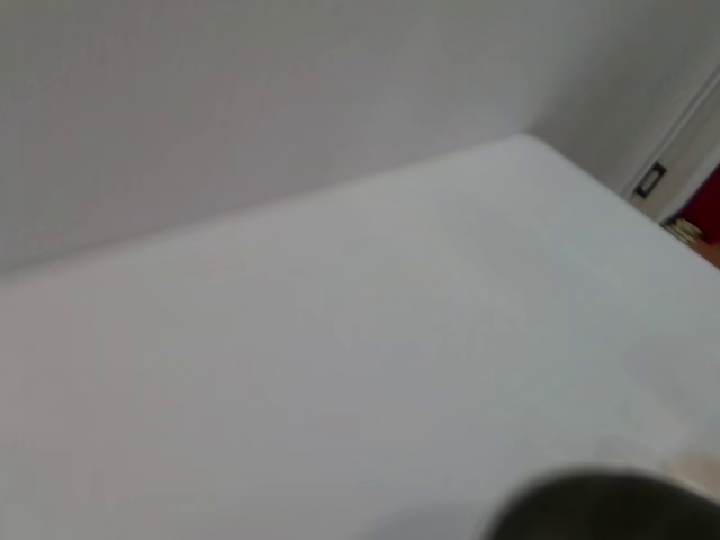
1. which of pixel x=372, y=372 and pixel x=595, y=70 does the camera see from farther away
Answer in JSON.
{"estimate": "pixel x=595, y=70"}
2. Compute the norm of the vector from pixel x=99, y=270 to pixel x=133, y=134. Give it in millimeters. Answer in JSON.
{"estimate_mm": 99}
3. Check whether pixel x=133, y=134 lies at a greater depth than pixel x=521, y=290. Answer in JSON.
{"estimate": false}
